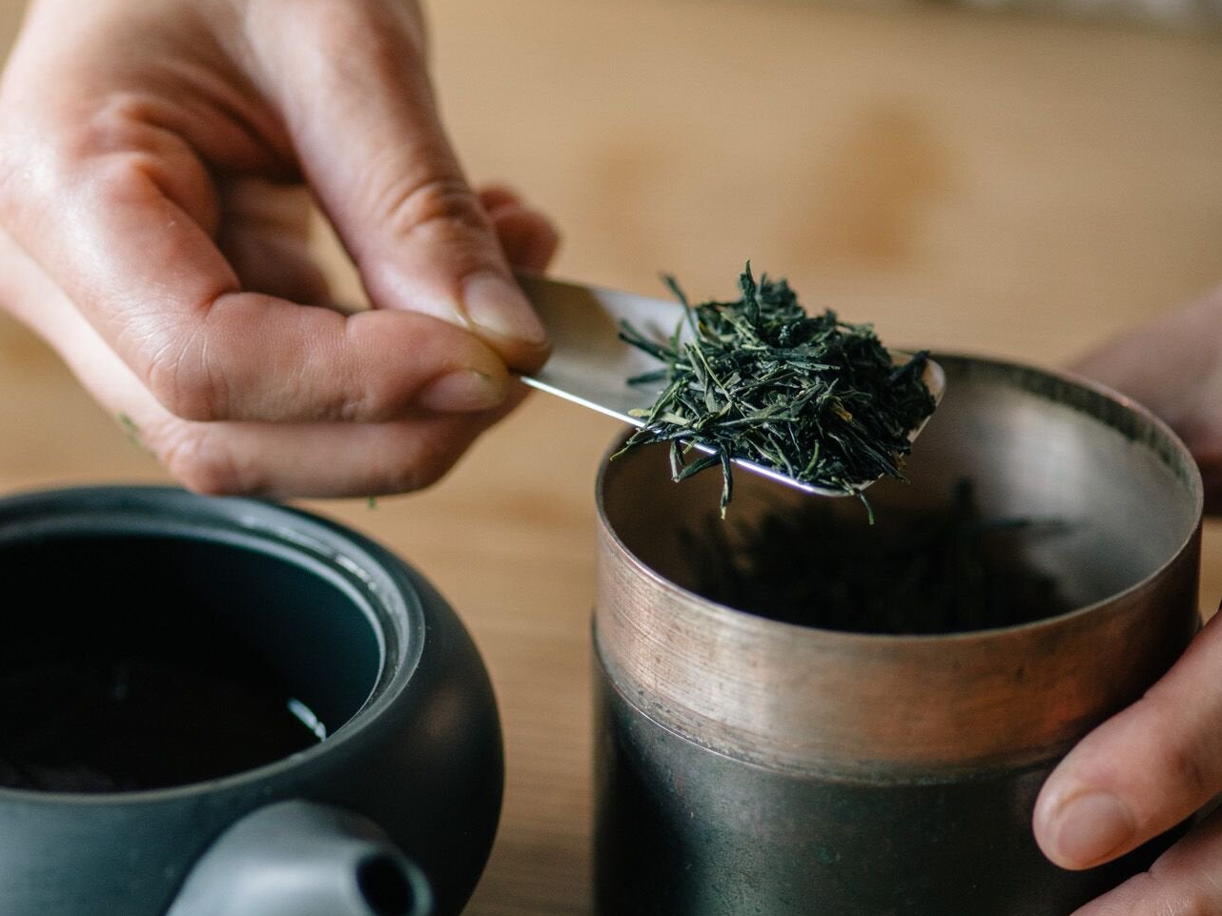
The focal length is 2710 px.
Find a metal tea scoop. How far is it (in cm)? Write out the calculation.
Position in the image: (617, 358)
Edge pixels: (518, 282), (910, 442)
Size in the image = √((910 − 518)² + (442 − 282)²) = 423 px
Actual size ≈ 6.7 cm
Depth = focal length × actual size / size in the image = 2710 × 6.7 / 423 = 42.9 cm
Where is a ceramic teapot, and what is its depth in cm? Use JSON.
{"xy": [119, 782], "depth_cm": 38.4}
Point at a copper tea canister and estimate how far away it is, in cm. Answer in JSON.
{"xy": [874, 745], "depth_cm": 34.8}
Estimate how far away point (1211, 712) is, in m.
0.352
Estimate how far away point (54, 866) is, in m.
0.335
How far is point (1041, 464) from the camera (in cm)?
41.9
